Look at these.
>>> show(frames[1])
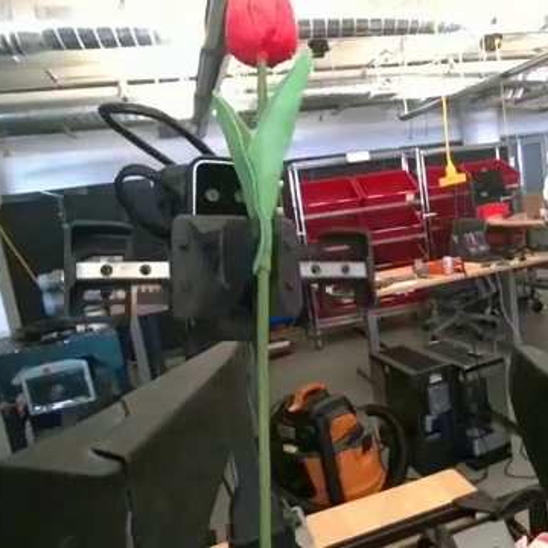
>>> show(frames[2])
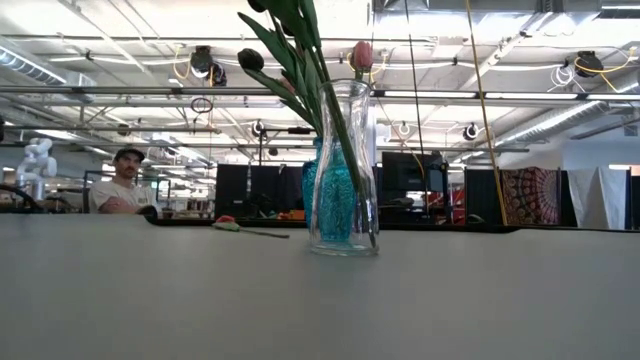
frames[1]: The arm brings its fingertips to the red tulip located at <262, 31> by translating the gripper 44 millimeters to the left, 83 millimeters up and 158 millimeters forward.
